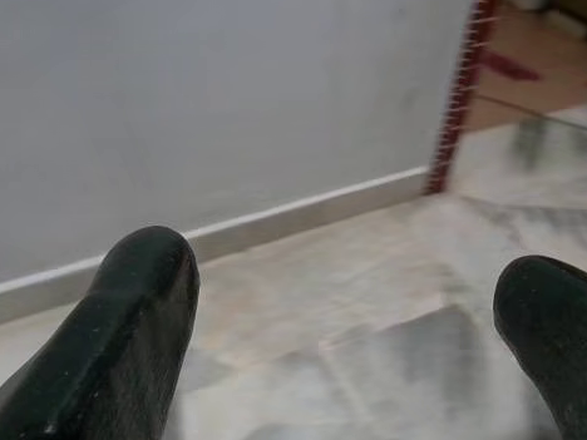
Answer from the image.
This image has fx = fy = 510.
Q: Estimate the true distance between the spot at (556, 220) and the spot at (546, 381).
A: About 130.0 cm.
Q: Give the depth of the spot at (281, 414) relative to the camera.
A: About 85.6 cm.
Q: Tell me the distance between the spot at (281, 414) and the spot at (391, 295).
A: About 34.0 cm.
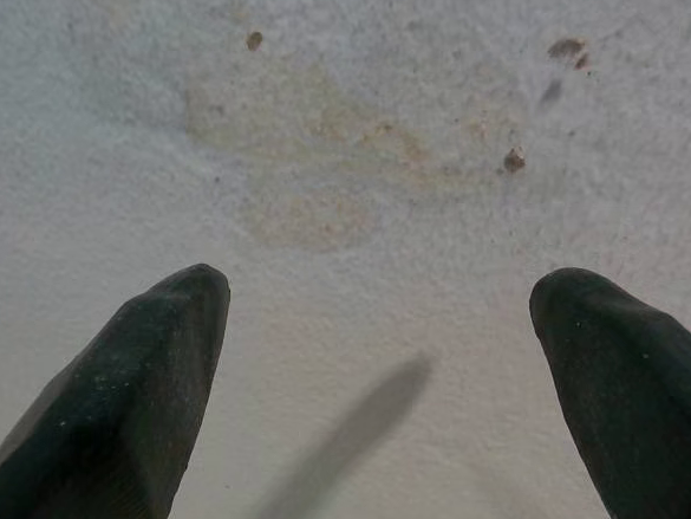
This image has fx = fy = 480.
Q: Estimate the true distance between the spot at (495, 31) and the spot at (155, 12).
A: About 7.8 cm.
Q: Give the depth of the spot at (463, 58) relative to the camera.
A: About 10.4 cm.
Q: Tell me the distance between the spot at (463, 58) and the spot at (276, 104).
A: About 4.5 cm.
